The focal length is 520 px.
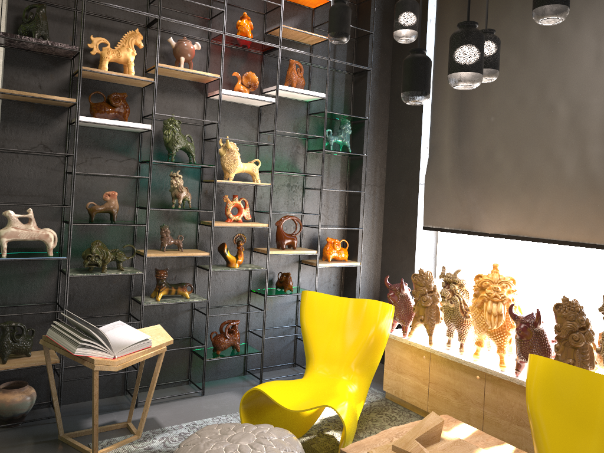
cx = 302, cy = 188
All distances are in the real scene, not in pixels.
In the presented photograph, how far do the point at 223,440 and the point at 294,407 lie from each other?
559mm

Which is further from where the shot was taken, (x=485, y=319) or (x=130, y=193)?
(x=130, y=193)

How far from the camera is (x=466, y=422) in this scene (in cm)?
340

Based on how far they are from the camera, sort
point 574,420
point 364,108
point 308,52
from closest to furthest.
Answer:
point 574,420
point 308,52
point 364,108

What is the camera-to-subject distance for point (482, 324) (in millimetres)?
3258

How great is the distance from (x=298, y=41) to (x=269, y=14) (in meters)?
0.34

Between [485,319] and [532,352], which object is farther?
[485,319]

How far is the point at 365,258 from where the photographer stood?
490cm

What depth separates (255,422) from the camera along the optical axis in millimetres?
3104

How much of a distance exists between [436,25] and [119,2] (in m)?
2.65

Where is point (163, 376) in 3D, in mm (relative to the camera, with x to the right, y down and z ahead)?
(-1064, 1446, 4015)

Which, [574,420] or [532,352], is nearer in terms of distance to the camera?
[574,420]

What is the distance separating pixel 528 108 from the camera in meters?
3.82

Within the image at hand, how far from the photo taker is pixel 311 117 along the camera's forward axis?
475cm

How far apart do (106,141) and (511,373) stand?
3104mm

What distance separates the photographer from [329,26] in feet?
9.33

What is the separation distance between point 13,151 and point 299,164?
7.39ft

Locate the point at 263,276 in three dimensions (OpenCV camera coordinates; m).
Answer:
(-0.33, 0.76, 4.49)

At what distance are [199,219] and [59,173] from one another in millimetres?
1078

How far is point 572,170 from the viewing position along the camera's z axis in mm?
3524

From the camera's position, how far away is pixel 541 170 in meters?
3.71

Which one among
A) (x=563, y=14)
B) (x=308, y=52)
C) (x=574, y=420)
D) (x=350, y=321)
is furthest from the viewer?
(x=563, y=14)

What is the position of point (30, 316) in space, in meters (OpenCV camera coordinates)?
(-1.82, 0.85, 3.49)
